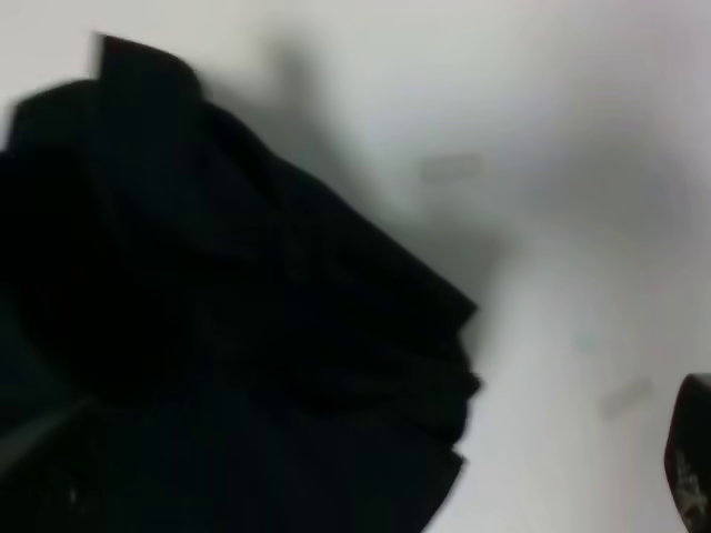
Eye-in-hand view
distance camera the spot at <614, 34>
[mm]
~331 mm
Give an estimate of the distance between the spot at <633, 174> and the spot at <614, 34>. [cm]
~6.8 cm
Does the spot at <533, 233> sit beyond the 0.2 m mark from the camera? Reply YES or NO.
YES
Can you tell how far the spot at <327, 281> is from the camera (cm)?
~29.1 cm
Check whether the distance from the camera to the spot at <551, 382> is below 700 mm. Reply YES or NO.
YES
